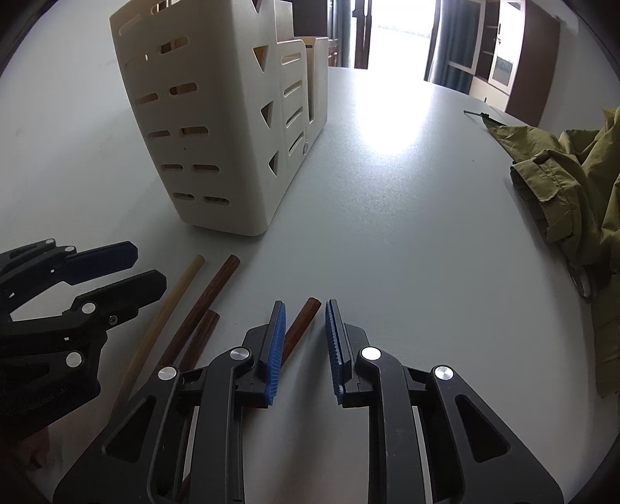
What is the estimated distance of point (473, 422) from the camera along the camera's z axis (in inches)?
1.78

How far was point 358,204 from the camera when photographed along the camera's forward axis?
0.590 ft

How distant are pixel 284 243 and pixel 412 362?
108mm

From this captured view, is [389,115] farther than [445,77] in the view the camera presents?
No

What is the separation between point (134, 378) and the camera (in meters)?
0.098

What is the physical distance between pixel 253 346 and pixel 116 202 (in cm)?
24.4

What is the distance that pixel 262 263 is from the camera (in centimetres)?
14.8

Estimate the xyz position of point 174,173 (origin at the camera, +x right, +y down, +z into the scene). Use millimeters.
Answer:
(-82, -49, 123)

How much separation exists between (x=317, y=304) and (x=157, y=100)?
0.140 metres

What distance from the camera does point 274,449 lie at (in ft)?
0.278

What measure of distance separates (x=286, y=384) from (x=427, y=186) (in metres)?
0.197

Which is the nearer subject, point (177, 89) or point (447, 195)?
point (177, 89)

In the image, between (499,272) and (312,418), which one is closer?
(312,418)

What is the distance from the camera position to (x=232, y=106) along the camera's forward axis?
0.283 feet

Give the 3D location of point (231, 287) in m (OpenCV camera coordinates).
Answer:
(-0.048, 0.020, 0.138)

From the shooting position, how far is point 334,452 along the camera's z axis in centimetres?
8.4

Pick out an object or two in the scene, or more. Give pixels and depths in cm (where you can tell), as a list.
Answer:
- cream slotted utensil holder [216, 116]: 8.8 cm
- olive jacket [573, 185]
- pale bamboo chopstick [170, 299]: 12.8 cm
- dark brown chopstick [209, 290]: 13.2 cm

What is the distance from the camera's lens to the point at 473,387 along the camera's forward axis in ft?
0.315
